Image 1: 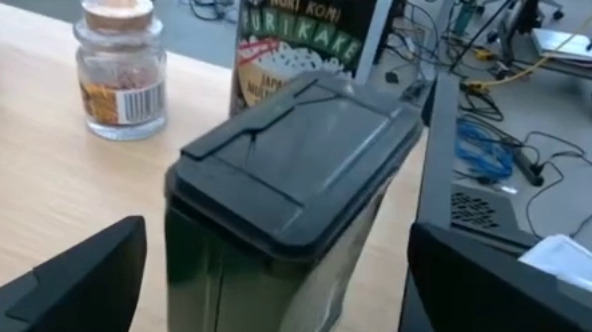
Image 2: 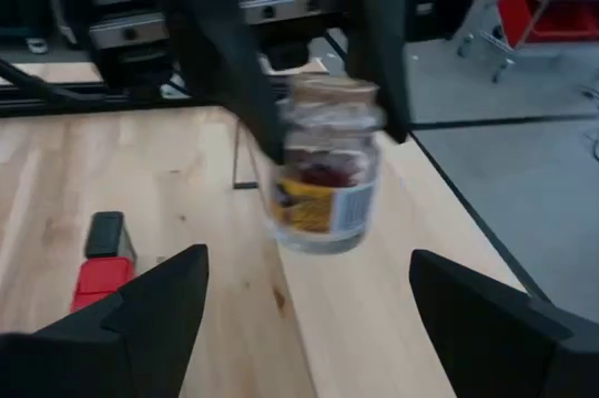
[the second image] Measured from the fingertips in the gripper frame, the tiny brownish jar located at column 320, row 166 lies 0.3 centimeters right, 2.6 centimeters up and 1.6 centimeters forward.
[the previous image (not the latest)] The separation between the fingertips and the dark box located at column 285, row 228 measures 4.3 centimeters.
